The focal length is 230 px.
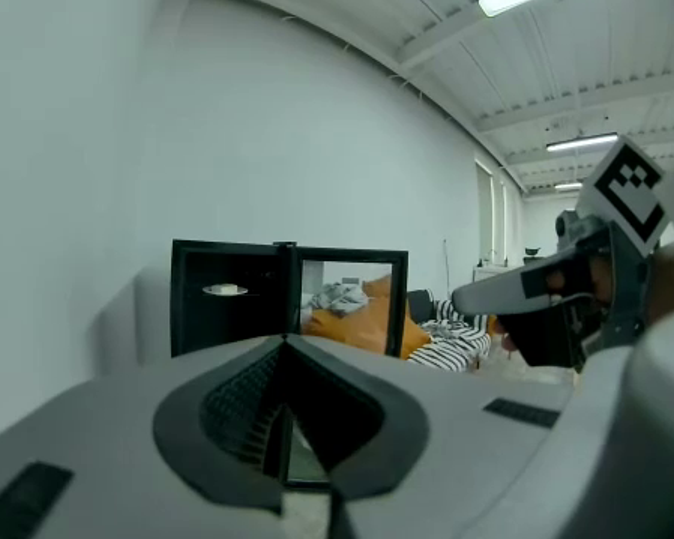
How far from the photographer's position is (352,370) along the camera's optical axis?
87 millimetres

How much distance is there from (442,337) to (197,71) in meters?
2.420

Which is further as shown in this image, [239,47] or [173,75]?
[239,47]

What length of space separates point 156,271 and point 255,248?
0.630 m

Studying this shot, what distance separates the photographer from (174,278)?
1.728 ft

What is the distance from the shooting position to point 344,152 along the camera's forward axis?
150.7 centimetres

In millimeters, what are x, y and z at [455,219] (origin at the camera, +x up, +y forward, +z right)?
(567, 2730, 1490)

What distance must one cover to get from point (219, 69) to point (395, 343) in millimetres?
1626

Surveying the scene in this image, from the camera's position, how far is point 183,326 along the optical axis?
1.849ft

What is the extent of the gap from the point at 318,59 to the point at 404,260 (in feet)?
5.494

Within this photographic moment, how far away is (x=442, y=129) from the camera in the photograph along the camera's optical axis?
2478 mm

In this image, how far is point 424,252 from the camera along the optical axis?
2279 millimetres

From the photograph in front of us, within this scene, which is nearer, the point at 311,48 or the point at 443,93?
the point at 311,48

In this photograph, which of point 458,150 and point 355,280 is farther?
point 458,150

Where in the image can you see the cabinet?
(233,302)

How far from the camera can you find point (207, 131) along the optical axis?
0.910 meters

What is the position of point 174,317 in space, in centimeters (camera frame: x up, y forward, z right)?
(-15.4, 54.0, -44.5)

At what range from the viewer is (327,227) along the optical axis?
4.856 feet
